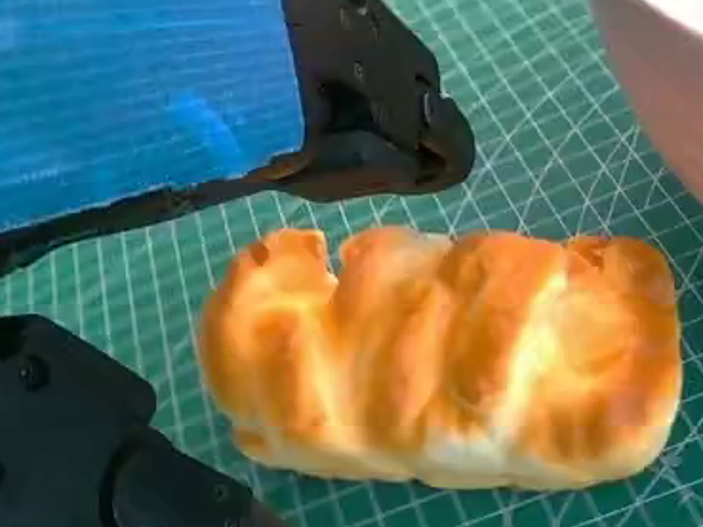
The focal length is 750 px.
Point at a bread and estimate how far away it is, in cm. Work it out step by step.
Position in the image: (486, 360)
Endpoints: (198, 346), (681, 370)
Size in pixels = √((681 - 198)² + (370 - 346)²) = 484 px
Actual size ≈ 10.7 cm
Depth = focal length · actual size / size in pixels = 750 · 10.7 / 484 = 16.6 cm
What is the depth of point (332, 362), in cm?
16.8
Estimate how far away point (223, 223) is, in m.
0.261
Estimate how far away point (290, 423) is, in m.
0.170
